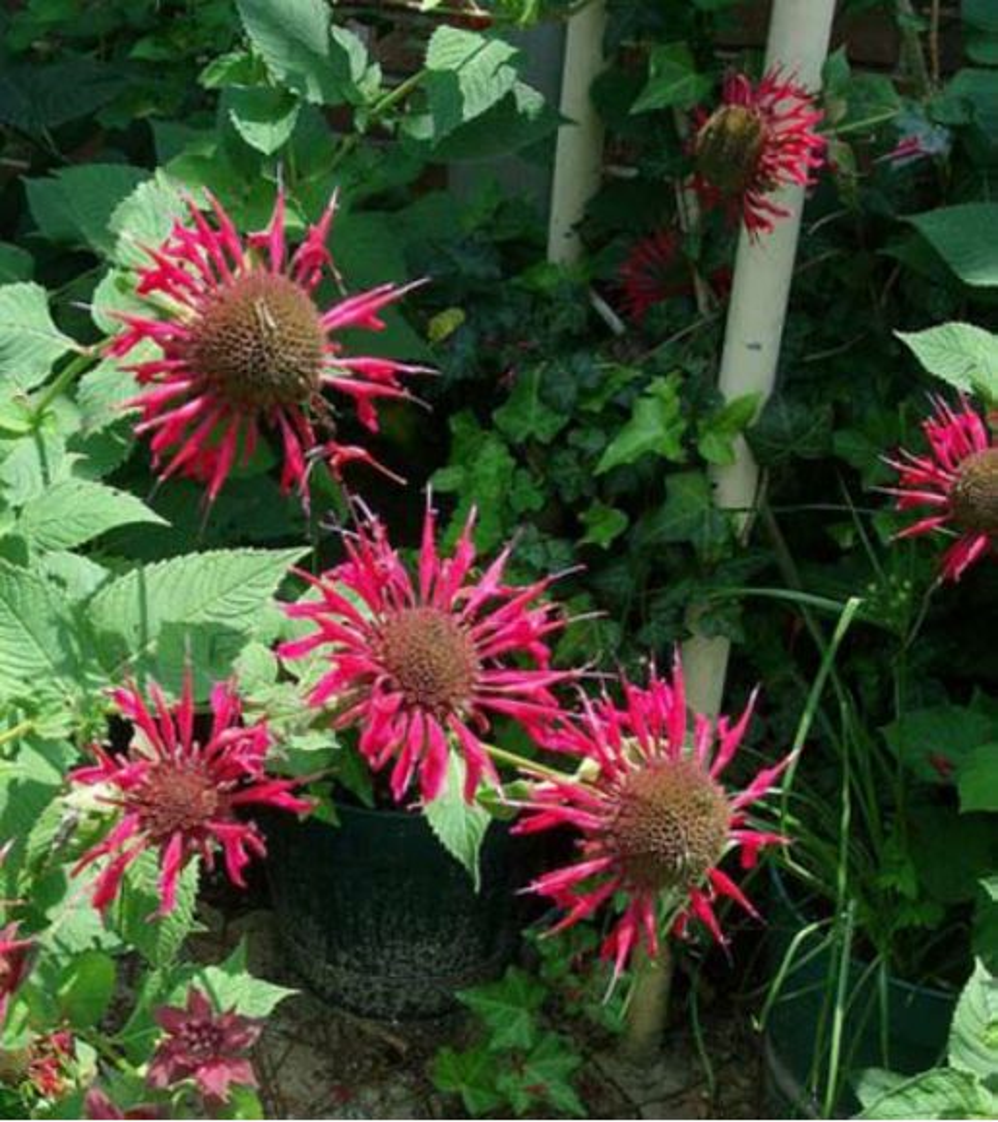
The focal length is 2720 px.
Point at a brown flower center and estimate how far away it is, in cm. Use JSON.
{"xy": [260, 342], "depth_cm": 62.3}
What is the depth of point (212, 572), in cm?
67.1
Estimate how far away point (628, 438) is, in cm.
85.0
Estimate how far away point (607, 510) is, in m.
0.88
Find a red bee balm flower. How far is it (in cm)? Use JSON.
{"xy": [250, 347], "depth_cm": 62.3}
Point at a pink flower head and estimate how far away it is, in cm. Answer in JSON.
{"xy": [648, 816], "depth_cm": 65.2}
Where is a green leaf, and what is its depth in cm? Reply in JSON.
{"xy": [187, 597], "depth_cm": 67.1}
